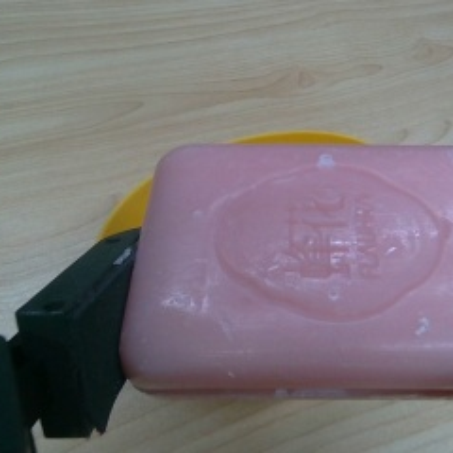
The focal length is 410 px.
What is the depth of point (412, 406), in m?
0.182
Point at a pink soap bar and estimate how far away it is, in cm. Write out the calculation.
Location: (333, 270)
Edges: (331, 146), (331, 395)
Apparent span = 395 - 146 = 249 px
Physical span ≈ 5.1 cm
Depth = focal length × physical span / apparent span = 410 × 5.1 / 249 = 8.4 cm
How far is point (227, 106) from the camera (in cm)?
25.1
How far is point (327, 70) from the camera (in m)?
0.277
